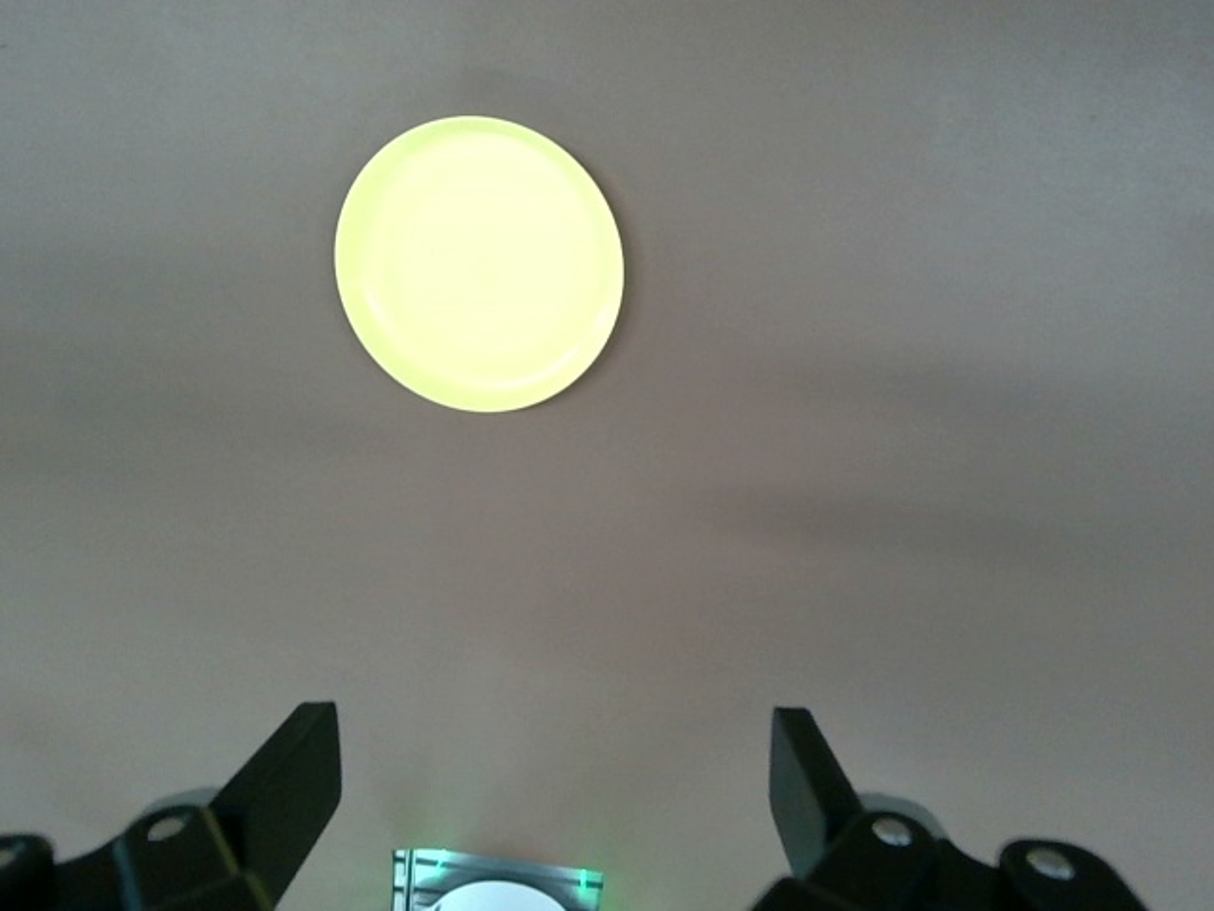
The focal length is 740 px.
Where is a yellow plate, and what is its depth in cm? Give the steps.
Pixel: (478, 251)
Edges: (372, 158), (583, 369)
Apparent size = √((583 − 372)² + (369 − 158)²) = 298 px
Real size ≈ 18.6 cm
Depth = focal length × real size / apparent size = 740 × 18.6 / 298 = 46.2 cm
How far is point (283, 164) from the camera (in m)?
0.467
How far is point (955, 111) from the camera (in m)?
0.443
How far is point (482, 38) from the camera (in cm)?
43.9
